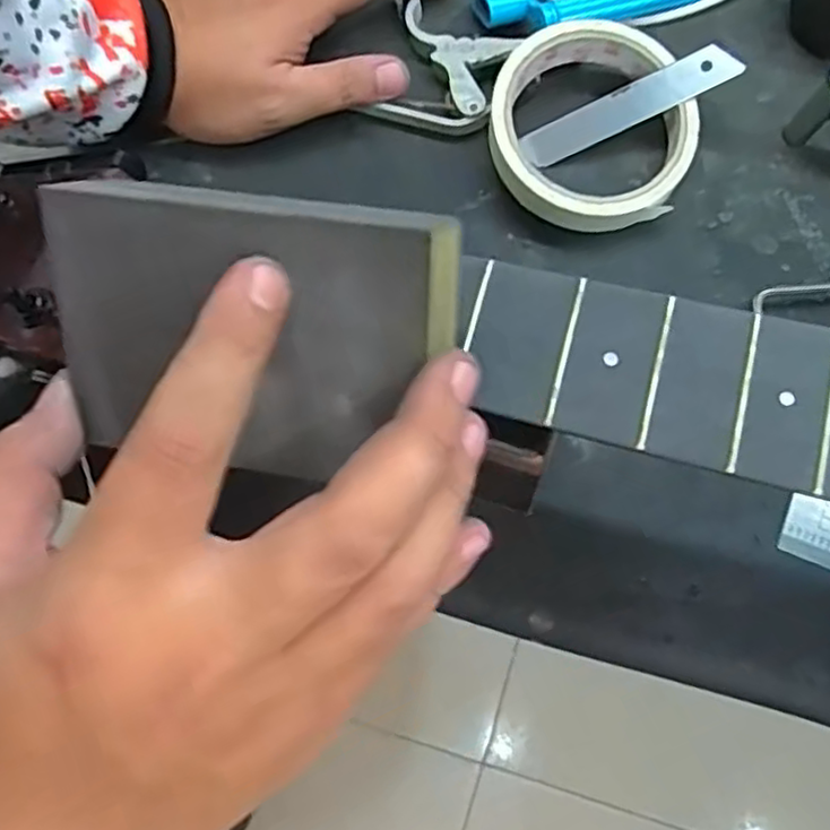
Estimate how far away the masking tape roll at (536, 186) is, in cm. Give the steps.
Edges: (489, 126), (701, 126)
True span ≈ 9.6 cm
Span in pixels = 701 - 489 = 212 px
Focal length ≈ 740 px
Distance from the camera = focal length · true span / span in pixels = 740 · 9.6 / 212 = 33.5 cm
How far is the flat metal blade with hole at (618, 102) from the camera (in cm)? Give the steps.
Edges: (524, 156), (732, 57)
True span ≈ 10.5 cm
Span in pixels = √((732 - 524)² + (156 - 57)²) = 230 px
Distance from the camera = focal length · true span / span in pixels = 740 · 10.5 / 230 = 33.8 cm
